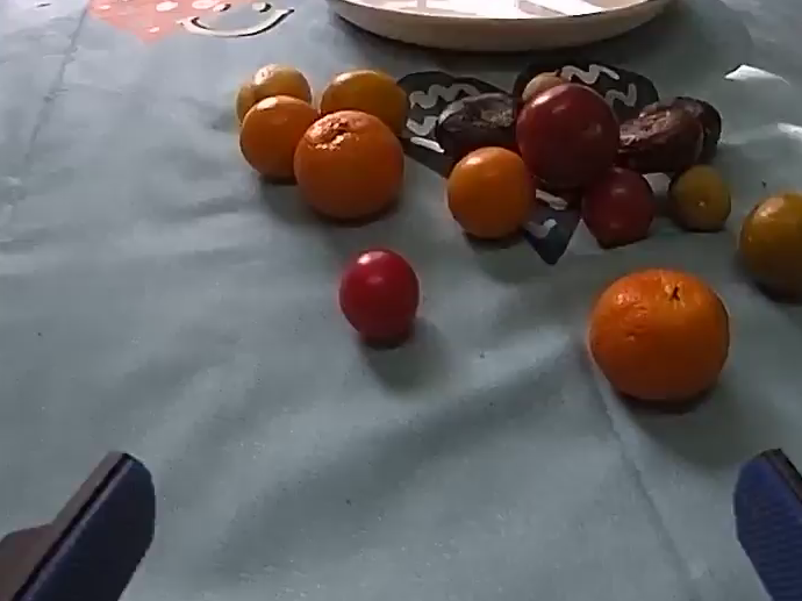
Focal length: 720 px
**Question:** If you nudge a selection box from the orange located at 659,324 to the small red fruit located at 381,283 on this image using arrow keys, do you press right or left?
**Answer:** left

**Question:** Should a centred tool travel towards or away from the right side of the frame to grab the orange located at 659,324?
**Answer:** towards

